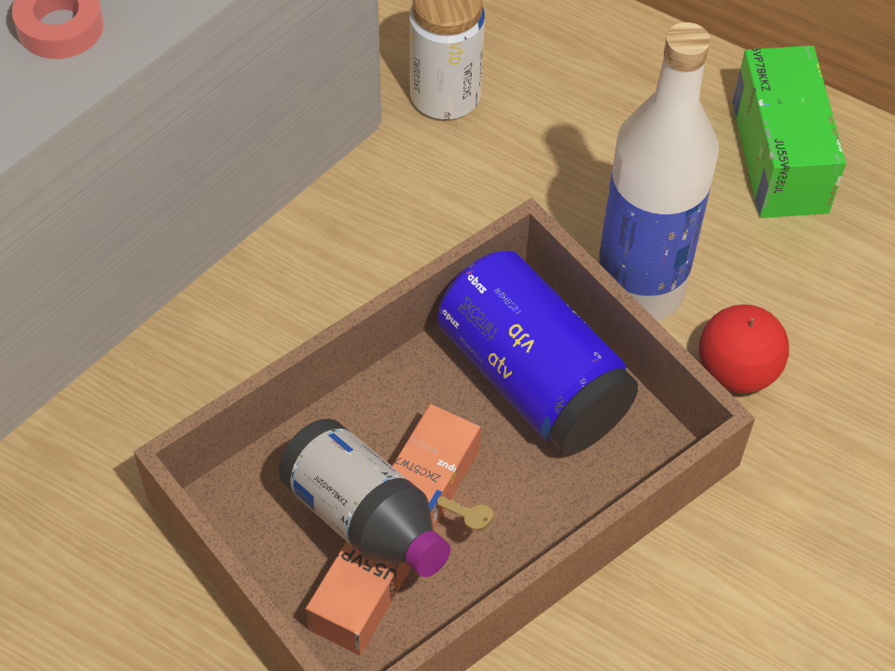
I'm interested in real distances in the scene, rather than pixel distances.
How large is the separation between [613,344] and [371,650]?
0.32 meters

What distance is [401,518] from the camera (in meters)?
1.20

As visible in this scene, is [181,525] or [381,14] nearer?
[181,525]

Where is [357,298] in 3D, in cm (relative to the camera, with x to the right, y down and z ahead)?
(-7.5, -3.1, 141.7)

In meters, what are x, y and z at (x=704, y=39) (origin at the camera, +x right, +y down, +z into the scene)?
(0.176, -0.203, 1.174)

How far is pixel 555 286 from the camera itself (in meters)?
1.41

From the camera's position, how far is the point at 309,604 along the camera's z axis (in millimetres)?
1224

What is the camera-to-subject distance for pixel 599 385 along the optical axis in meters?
1.28

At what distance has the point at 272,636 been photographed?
1193mm

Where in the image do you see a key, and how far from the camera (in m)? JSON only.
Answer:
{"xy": [470, 513], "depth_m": 1.250}

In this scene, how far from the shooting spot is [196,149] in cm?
130.7

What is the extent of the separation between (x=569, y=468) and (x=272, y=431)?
0.768 ft

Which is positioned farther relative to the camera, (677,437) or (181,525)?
(677,437)

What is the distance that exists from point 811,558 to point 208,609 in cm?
45.5

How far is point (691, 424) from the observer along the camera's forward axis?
134.1cm

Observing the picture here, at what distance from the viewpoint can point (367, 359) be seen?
4.487 ft

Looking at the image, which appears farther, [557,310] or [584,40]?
[584,40]

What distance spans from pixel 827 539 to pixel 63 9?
2.261 ft
